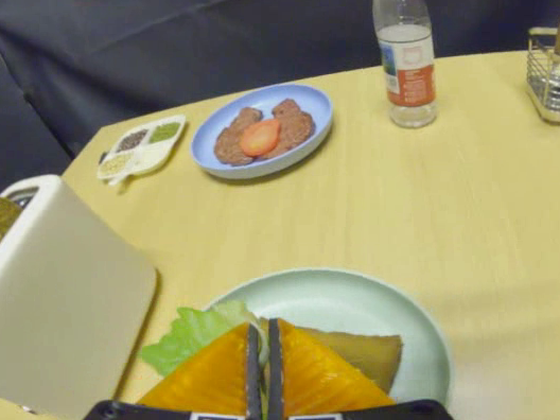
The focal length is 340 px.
closest between the wooden table at 494,189 and the small seasoning dish at 142,146 ... the wooden table
line length the small seasoning dish at 142,146 to the wooden table at 494,189 ... 0.537 metres
pixel 28,261 to the pale green plate at 346,295 straight line ... 0.240 metres
3D dist the blue plate at 261,130 to the white toaster at 49,305 ... 0.355 metres
